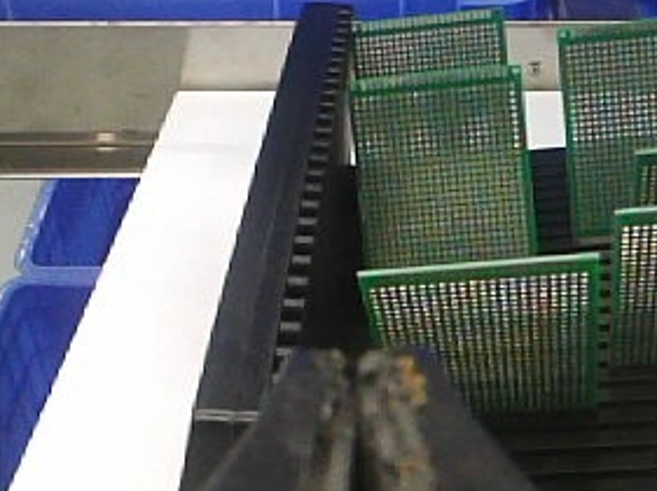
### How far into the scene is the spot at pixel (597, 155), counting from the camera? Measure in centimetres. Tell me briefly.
In camera coordinates, the spot at pixel (597, 155) has a depth of 41.0 cm.

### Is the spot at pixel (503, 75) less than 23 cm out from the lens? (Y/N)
N

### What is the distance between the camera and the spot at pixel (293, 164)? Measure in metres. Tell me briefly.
From where the picture was taken, the spot at pixel (293, 164) is about 0.337 m away.

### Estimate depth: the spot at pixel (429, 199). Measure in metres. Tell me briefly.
In camera coordinates, the spot at pixel (429, 199) has a depth of 0.396 m.

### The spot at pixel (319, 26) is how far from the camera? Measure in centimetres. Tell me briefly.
In camera coordinates, the spot at pixel (319, 26) has a depth of 42.5 cm.

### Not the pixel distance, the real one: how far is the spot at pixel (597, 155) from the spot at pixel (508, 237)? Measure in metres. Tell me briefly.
From the spot at pixel (597, 155) to the spot at pixel (508, 237) it is 0.048 m.

